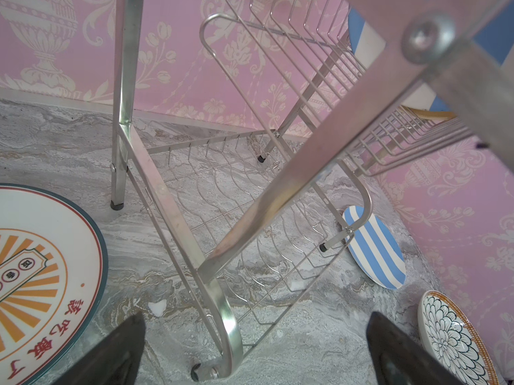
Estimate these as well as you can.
Which side of the cream plate at 19,249 would you tap to send it away from the middle of the picture, right or left?
=> Right
If someone looks at this photo as it is, which side, right or left, should they search for the cream plate at 19,249?
=> Left
